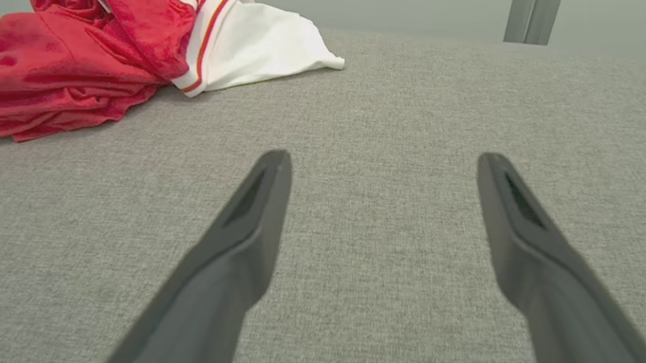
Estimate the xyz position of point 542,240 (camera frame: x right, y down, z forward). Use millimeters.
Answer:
(38, 10, 77)

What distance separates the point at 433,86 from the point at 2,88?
279 millimetres

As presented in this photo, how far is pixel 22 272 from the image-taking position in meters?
0.23

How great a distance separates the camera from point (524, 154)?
277mm

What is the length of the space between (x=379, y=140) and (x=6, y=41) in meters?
0.25

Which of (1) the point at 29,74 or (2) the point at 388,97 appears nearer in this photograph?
(1) the point at 29,74

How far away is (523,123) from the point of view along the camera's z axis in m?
0.30

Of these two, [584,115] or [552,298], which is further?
[584,115]

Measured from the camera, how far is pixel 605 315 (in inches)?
2.53

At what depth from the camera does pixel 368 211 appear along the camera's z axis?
0.24 meters

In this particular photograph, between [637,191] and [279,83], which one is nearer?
[637,191]

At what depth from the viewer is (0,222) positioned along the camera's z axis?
250 mm

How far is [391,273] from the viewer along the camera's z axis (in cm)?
21.8

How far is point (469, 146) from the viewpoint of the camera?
284 mm

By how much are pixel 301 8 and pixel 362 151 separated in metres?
0.53

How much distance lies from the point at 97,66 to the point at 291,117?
12.2 cm

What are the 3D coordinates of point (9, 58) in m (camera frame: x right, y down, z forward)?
(-0.189, -0.075, 0.286)

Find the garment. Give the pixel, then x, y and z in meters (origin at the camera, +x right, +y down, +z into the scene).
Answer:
[84,37], at (-0.149, -0.091, 0.295)
